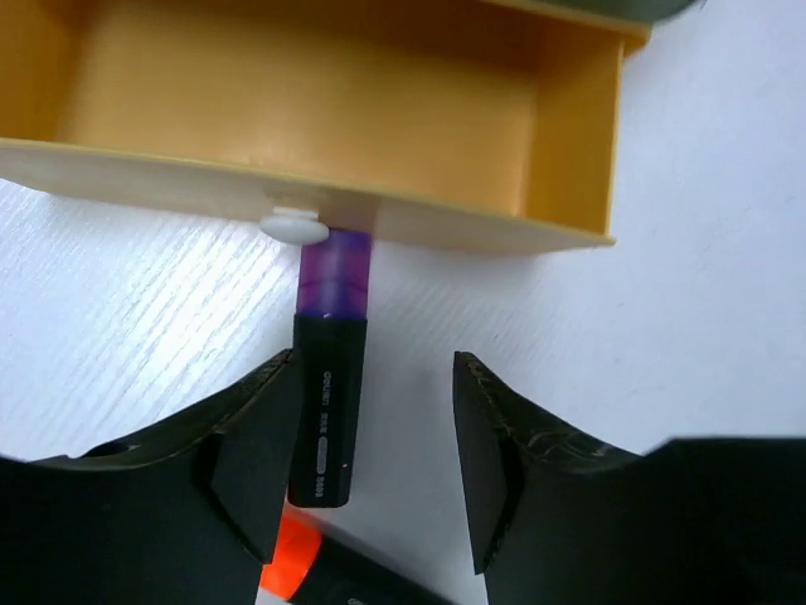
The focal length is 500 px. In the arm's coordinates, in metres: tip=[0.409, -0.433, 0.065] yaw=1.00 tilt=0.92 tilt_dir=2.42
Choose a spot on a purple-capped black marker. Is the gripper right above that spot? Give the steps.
Purple-capped black marker: at (330, 378)
Where the gripper would land: (360, 353)
Offset right in the image ~ -0.012 m
Offset up in the image ~ -0.010 m
Image right, in the arm's axes = (cos(yaw), sin(yaw)) = (cos(1.00), sin(1.00)) = (0.540, 0.841)
Image up, in the arm's axes = (-sin(yaw), cos(yaw)) = (-0.841, 0.540)
Move = offset right * image right + offset up * image up = -0.012 * (0.540, 0.841) + (-0.010) * (-0.841, 0.540) = (0.002, -0.015) m
Goal = tip + move = (0.409, -0.433) + (0.002, -0.015) = (0.411, -0.448) m
Length of the move = sqrt(0.002**2 + (-0.015)**2) = 0.015 m
Lined up (within 0.02 m)? 0.015 < 0.02, so yes
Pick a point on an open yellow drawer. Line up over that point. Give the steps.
Open yellow drawer: at (340, 114)
Where the gripper would land: (360, 353)
Offset right in the image ~ -0.007 m
Offset up in the image ~ 0.093 m
Image right, in the arm's axes = (cos(yaw), sin(yaw)) = (cos(1.00), sin(1.00)) = (0.540, 0.841)
Image up, in the arm's axes = (-sin(yaw), cos(yaw)) = (-0.841, 0.540)
Move = offset right * image right + offset up * image up = -0.007 * (0.540, 0.841) + 0.093 * (-0.841, 0.540) = (-0.082, 0.044) m
Goal = tip + move = (0.409, -0.433) + (-0.082, 0.044) = (0.327, -0.389) m
Length of the move = sqrt((-0.082)**2 + 0.044**2) = 0.093 m
Lined up to begin with (within 0.02 m)? 0.093 >= 0.02, so no
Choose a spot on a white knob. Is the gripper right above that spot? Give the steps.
White knob: at (294, 227)
Where the gripper would land: (360, 353)
Offset right in the image ~ -0.025 m
Offset up in the image ~ 0.040 m
Image right, in the arm's axes = (cos(yaw), sin(yaw)) = (cos(1.00), sin(1.00)) = (0.540, 0.841)
Image up, in the arm's axes = (-sin(yaw), cos(yaw)) = (-0.841, 0.540)
Move = offset right * image right + offset up * image up = -0.025 * (0.540, 0.841) + 0.040 * (-0.841, 0.540) = (-0.047, 0.001) m
Goal = tip + move = (0.409, -0.433) + (-0.047, 0.001) = (0.362, -0.432) m
Length of the move = sqrt((-0.047)**2 + 0.001**2) = 0.047 m
Lined up (within 0.02 m)? 0.047 >= 0.02, so no
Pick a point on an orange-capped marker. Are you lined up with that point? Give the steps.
Orange-capped marker: at (292, 561)
Where the gripper would land: (360, 353)
Offset right in the image ~ -0.025 m
Offset up in the image ~ -0.076 m
Image right, in the arm's axes = (cos(yaw), sin(yaw)) = (cos(1.00), sin(1.00)) = (0.540, 0.841)
Image up, in the arm's axes = (-sin(yaw), cos(yaw)) = (-0.841, 0.540)
Move = offset right * image right + offset up * image up = -0.025 * (0.540, 0.841) + (-0.076) * (-0.841, 0.540) = (0.050, -0.062) m
Goal = tip + move = (0.409, -0.433) + (0.050, -0.062) = (0.459, -0.495) m
Length of the move = sqrt(0.050**2 + (-0.062)**2) = 0.080 m
Lined up (within 0.02 m)? 0.080 >= 0.02, so no
